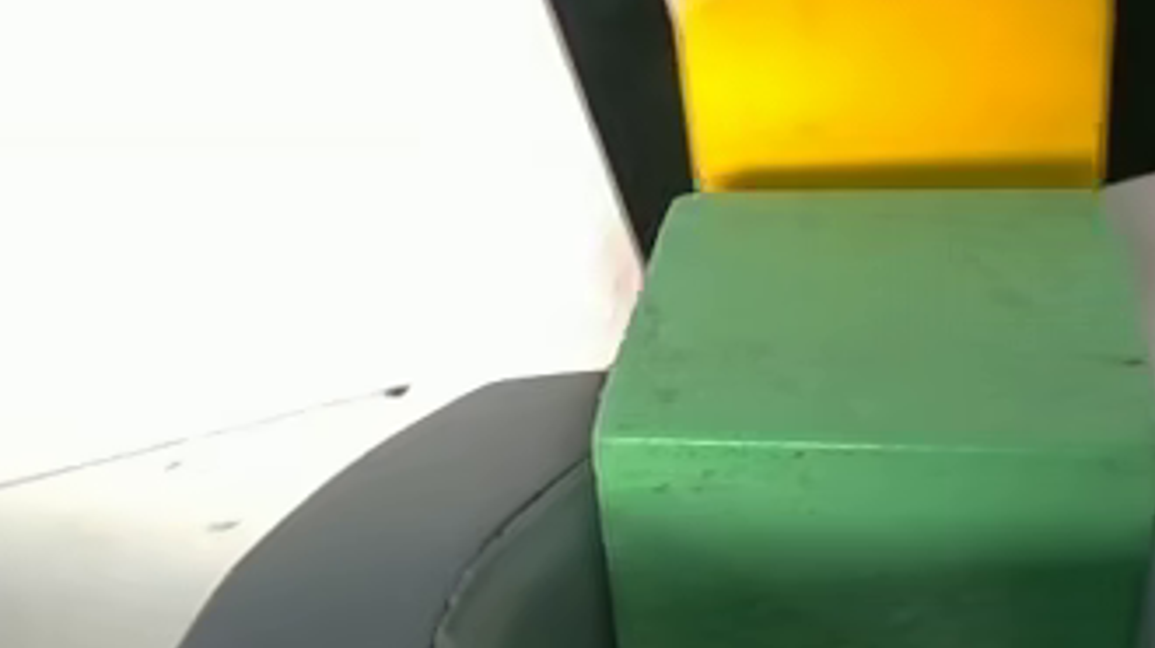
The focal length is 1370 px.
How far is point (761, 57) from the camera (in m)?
0.13
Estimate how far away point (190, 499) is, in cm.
27.5
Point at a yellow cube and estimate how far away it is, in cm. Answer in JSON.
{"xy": [890, 22], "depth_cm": 12.5}
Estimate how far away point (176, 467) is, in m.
0.27
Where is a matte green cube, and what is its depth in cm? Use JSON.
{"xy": [880, 436], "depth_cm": 9.4}
